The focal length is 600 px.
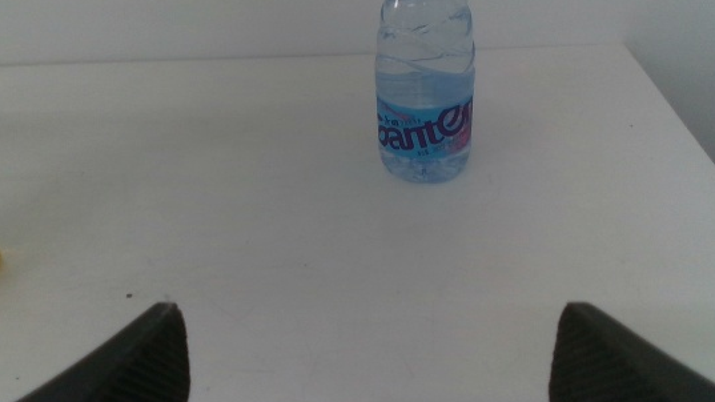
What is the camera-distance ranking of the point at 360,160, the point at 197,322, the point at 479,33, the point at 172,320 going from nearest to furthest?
the point at 172,320 < the point at 197,322 < the point at 360,160 < the point at 479,33

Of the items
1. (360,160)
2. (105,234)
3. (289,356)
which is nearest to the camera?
(289,356)

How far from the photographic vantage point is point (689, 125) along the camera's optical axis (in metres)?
0.63

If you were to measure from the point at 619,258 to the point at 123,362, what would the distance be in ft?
1.04

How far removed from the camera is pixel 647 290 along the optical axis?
0.33 m

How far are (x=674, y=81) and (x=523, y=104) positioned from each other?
0.20 meters

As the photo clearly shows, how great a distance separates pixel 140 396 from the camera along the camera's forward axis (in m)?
0.10

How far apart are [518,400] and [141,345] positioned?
0.724 ft

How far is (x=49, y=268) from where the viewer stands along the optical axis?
36.8 cm

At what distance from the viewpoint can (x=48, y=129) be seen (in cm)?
51.1

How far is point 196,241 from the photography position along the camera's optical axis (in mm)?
382

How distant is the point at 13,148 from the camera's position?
48.9 cm

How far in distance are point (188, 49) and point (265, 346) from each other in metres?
0.41

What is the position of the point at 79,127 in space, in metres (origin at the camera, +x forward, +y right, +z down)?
(0.514, -0.240, -0.064)

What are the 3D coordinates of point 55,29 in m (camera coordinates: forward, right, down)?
(0.617, -0.314, -0.178)

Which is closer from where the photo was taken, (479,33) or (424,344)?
(424,344)

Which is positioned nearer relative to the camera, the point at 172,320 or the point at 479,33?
the point at 172,320

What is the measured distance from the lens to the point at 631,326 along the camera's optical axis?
0.31m

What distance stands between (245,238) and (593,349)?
300 mm

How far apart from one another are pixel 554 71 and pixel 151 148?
36.1 cm

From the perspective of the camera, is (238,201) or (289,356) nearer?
(289,356)

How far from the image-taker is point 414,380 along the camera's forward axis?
0.29 meters

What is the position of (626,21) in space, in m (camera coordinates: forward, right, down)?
(0.571, 0.251, -0.168)
